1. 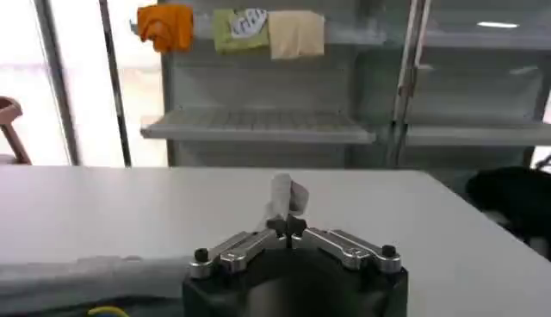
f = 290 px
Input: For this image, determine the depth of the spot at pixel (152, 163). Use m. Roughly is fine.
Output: 1.7
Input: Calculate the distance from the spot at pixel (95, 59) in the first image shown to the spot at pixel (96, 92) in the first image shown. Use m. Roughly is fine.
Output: 0.2
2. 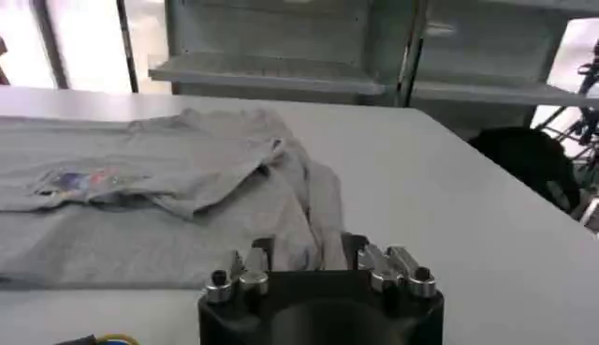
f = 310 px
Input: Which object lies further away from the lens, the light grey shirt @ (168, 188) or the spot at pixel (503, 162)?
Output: spot at pixel (503, 162)
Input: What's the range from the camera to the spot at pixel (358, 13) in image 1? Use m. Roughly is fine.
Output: 1.3
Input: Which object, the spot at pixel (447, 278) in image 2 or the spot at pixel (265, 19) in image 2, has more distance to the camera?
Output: spot at pixel (265, 19) in image 2
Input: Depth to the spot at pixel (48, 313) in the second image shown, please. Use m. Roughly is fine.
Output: 0.2
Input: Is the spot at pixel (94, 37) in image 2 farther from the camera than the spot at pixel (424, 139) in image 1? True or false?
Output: True
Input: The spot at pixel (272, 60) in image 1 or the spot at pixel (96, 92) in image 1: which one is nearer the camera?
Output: spot at pixel (272, 60) in image 1
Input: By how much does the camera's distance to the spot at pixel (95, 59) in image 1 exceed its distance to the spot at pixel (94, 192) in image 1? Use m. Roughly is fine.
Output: 1.1
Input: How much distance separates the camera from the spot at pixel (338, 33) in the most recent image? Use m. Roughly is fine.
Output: 1.5
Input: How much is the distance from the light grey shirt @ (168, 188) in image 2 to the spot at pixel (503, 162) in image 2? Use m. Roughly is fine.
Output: 1.4
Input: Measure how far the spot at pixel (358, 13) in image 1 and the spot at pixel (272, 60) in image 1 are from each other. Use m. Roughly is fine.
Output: 0.5
